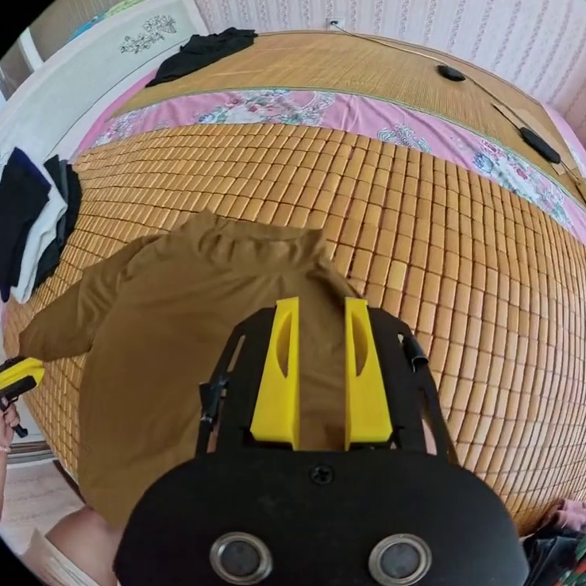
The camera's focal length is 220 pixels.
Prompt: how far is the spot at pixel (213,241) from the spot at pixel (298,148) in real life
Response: Straight line: 19.2 cm.

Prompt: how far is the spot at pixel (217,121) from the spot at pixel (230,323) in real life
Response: Straight line: 41.5 cm.

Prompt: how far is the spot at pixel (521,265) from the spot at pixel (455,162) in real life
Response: Straight line: 19.6 cm.

